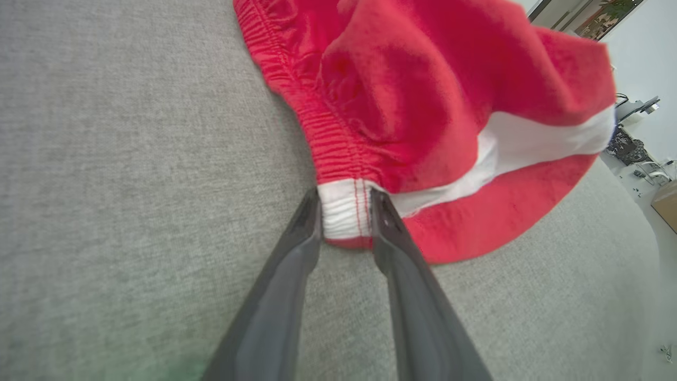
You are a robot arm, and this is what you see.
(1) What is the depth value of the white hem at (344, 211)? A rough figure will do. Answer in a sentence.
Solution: The white hem at (344, 211) is at a depth of 4 inches.
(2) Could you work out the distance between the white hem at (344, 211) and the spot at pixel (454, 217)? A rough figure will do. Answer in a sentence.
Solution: Going straight from the white hem at (344, 211) to the spot at pixel (454, 217) covers 2 inches.
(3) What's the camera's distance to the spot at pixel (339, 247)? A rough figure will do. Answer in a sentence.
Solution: From where the picture was taken, the spot at pixel (339, 247) is about 4 inches away.
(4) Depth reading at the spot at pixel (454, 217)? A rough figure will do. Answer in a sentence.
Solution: From the viewpoint of this photo, the spot at pixel (454, 217) is 5 inches away.
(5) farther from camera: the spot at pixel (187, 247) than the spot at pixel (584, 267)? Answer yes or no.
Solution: no
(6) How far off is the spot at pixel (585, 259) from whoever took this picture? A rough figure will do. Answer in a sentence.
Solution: From where the picture was taken, the spot at pixel (585, 259) is about 8 inches away.
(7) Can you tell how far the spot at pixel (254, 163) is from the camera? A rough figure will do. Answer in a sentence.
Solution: In this image, the depth of the spot at pixel (254, 163) is roughly 4 inches.
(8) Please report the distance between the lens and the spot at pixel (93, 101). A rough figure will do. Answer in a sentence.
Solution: The spot at pixel (93, 101) sits 4 inches from the camera.
